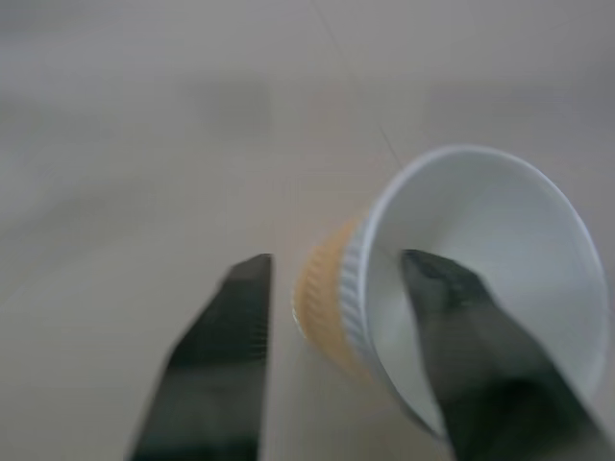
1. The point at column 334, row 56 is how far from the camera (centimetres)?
Approximately 20.8 centimeters.
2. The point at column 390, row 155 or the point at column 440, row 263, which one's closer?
The point at column 440, row 263.
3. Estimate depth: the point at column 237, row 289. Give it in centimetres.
Approximately 7.6 centimeters.
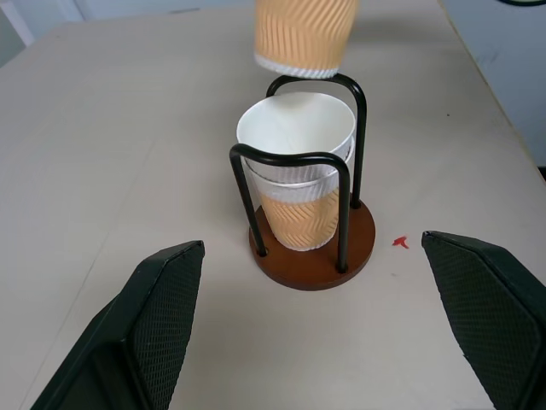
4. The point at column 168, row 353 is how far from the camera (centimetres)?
Approximately 7.5 centimeters.
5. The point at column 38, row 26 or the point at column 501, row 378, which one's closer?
The point at column 501, row 378.
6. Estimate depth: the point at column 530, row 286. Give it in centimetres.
Approximately 6.6 centimeters.
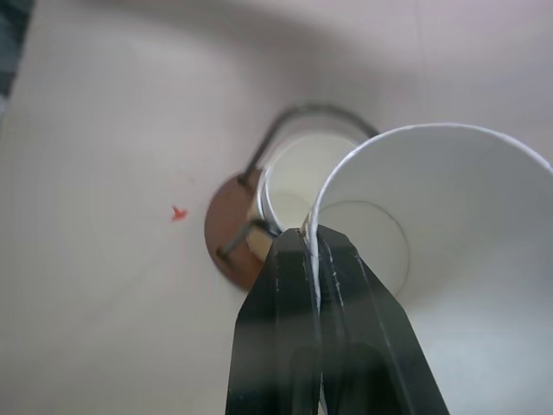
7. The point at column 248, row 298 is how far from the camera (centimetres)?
Approximately 6.7 centimeters.
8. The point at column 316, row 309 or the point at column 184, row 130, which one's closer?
The point at column 316, row 309.
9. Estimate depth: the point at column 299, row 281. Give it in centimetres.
Approximately 6.6 centimeters.
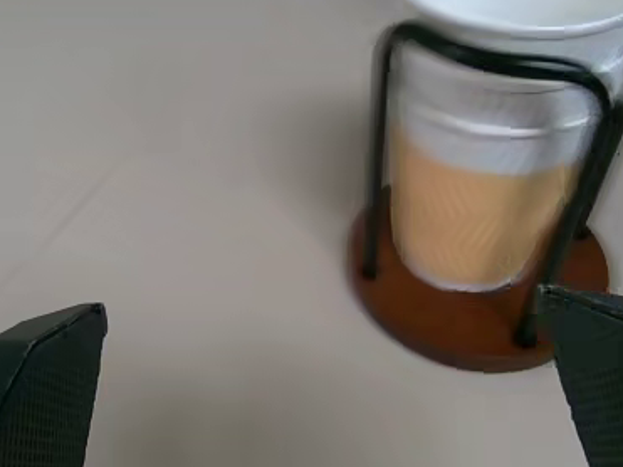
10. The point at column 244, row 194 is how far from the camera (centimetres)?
Approximately 31.2 centimeters.
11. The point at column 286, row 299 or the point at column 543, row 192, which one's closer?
The point at column 543, row 192.
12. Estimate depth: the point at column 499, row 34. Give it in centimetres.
Approximately 18.1 centimeters.
